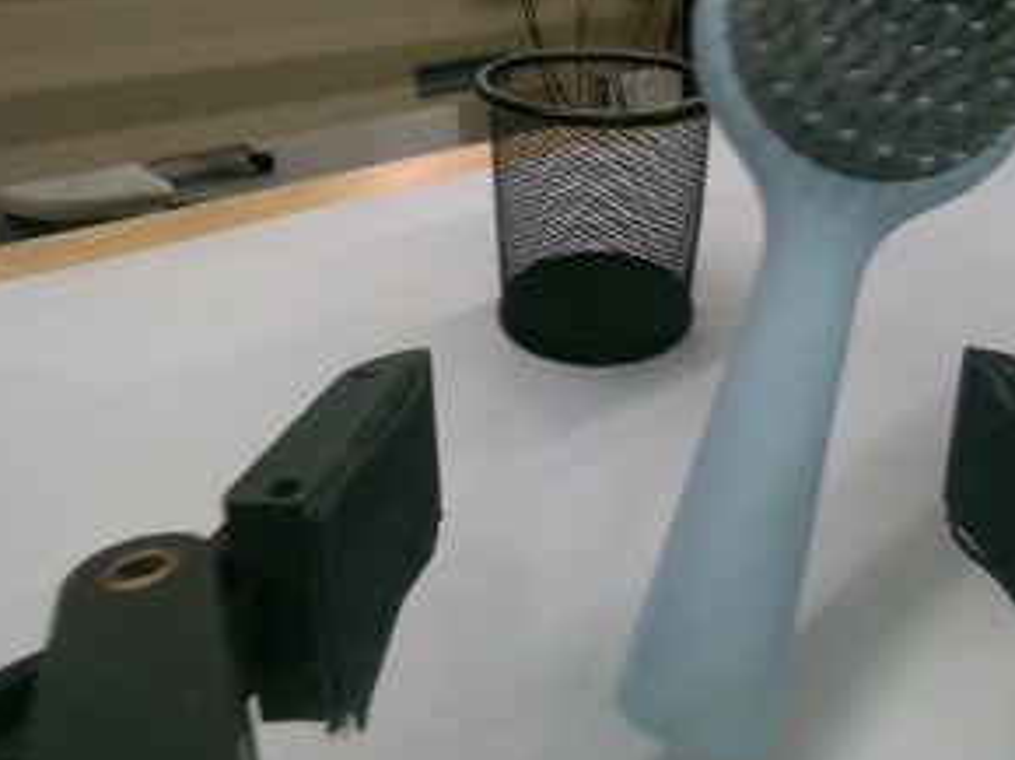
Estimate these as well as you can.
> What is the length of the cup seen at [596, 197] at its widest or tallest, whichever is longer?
12.3 centimetres
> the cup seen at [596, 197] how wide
7.5 centimetres
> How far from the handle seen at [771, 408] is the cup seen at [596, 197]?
13.8 centimetres
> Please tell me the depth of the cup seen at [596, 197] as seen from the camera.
26.1 centimetres
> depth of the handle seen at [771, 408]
14.4 centimetres
